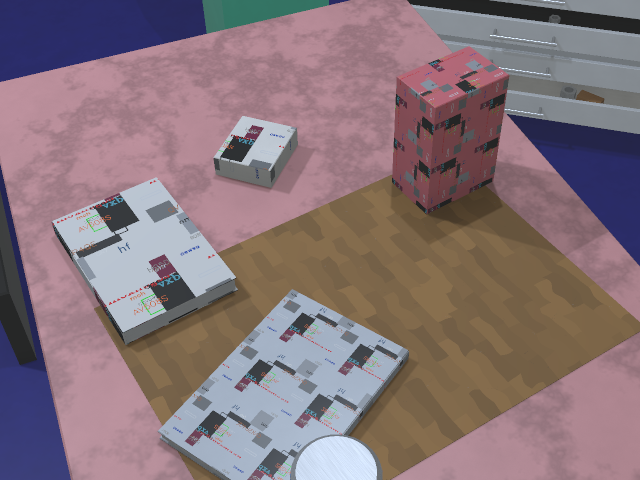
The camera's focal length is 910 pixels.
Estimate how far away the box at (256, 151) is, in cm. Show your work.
Actual size ≈ 7.7 cm
Opposite edges: (223, 143), (288, 159)
Apparent size = √((288 − 223)² + (159 − 143)²) = 67 px
Distance = focal length × actual size ÷ apparent size = 910 × 7.7 ÷ 67 = 104.6 cm
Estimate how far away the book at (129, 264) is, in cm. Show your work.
Actual size ≈ 12.8 cm
Opposite edges: (91, 289), (193, 224)
Apparent size = √((193 − 91)² + (289 − 224)²) = 121 px
Distance = focal length × actual size ÷ apparent size = 910 × 12.8 ÷ 121 = 96.3 cm
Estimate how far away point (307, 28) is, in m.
1.260
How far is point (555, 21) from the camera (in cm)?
239.6
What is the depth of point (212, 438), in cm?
79.3
